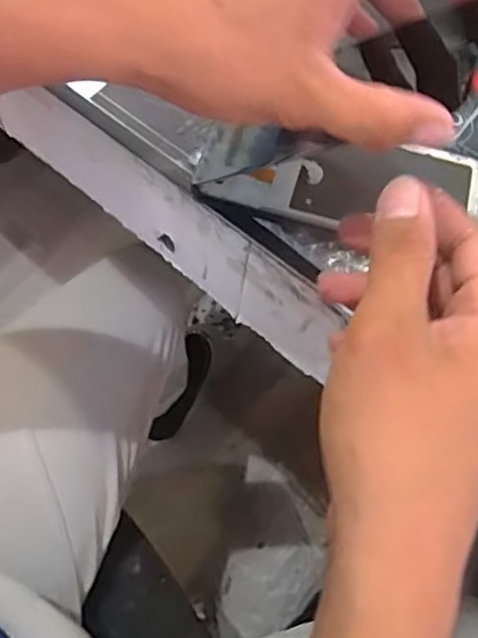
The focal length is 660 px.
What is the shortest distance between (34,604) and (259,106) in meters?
0.338

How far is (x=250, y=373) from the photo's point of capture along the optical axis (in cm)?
112.5

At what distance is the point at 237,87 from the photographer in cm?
21.9

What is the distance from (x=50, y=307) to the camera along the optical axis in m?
0.620

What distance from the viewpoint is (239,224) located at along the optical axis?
1.158ft

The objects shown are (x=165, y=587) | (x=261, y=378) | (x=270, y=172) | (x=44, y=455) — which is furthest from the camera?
(x=261, y=378)

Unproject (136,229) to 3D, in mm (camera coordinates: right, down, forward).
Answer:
(-73, -65, 470)

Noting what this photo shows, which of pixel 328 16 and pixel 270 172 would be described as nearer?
pixel 328 16

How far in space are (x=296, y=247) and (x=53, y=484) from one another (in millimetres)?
289

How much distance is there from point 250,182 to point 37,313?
1.100 feet

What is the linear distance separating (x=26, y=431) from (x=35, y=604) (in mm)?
128

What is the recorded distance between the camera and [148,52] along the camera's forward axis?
8.39 inches

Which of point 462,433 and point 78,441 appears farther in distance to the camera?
point 78,441

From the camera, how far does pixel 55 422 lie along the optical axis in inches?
20.67

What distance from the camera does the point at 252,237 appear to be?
0.354m

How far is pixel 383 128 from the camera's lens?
22.5cm

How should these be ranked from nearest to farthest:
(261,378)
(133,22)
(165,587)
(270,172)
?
(133,22), (270,172), (165,587), (261,378)

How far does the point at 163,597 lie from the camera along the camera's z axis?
1.880ft

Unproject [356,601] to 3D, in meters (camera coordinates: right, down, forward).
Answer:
(0.036, 0.083, 0.211)

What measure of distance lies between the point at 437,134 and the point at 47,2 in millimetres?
145

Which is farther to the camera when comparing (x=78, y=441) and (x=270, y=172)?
(x=78, y=441)

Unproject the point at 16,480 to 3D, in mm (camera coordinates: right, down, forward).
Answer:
(-161, 114, 514)

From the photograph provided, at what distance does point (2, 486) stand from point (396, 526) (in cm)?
37.7
